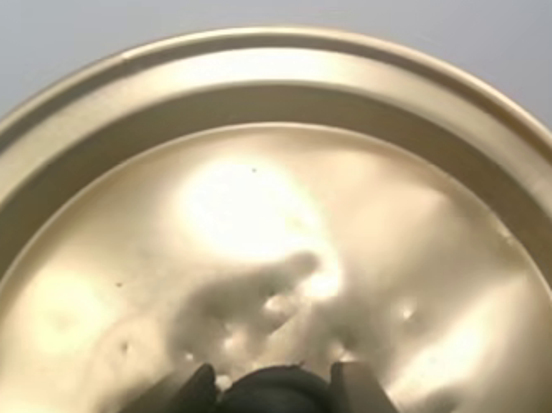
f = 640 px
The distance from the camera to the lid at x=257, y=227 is 155 millimetres.
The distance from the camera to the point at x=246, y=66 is 158 millimetres.
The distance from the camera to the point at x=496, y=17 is 464 millimetres.
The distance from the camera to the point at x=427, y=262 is 151 millimetres.
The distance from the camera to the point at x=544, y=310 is 147 millimetres.
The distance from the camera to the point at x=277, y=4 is 406 millimetres.
